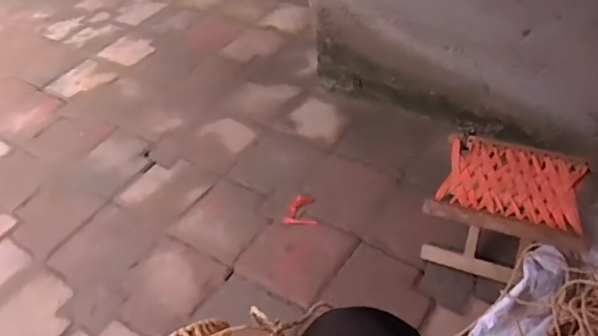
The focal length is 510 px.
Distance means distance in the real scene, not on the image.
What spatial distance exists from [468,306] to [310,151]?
575 millimetres

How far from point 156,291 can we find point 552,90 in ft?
3.22

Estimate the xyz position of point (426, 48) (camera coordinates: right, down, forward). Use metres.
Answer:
(0.321, -0.299, 1.243)

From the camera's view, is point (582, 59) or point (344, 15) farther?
point (344, 15)

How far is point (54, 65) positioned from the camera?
5.990 ft

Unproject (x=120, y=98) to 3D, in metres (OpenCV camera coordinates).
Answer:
(-0.557, -0.219, 1.610)

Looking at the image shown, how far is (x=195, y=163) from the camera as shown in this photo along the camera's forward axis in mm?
1390

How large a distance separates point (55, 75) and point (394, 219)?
4.308 ft

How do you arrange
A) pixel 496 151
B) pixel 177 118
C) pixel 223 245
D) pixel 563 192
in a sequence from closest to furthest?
pixel 563 192
pixel 496 151
pixel 223 245
pixel 177 118

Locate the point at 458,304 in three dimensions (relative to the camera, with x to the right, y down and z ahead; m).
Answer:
(0.322, 0.274, 1.018)

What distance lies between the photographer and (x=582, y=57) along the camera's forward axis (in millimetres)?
1005

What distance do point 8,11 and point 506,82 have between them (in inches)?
80.94

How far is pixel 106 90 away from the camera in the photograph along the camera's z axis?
1.66 m

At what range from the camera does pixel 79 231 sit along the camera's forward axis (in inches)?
49.97

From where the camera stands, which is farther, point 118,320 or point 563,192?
point 118,320

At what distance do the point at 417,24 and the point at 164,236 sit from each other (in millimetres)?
792

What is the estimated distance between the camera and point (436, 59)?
4.086 feet

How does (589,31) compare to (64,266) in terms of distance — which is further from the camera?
(64,266)

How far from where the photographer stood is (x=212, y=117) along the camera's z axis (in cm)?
151.3

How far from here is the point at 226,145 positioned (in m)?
1.43

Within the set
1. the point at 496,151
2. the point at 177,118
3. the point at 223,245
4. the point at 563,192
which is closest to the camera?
the point at 563,192

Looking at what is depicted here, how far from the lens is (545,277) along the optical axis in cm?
93.7

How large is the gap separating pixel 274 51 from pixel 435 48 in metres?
0.63
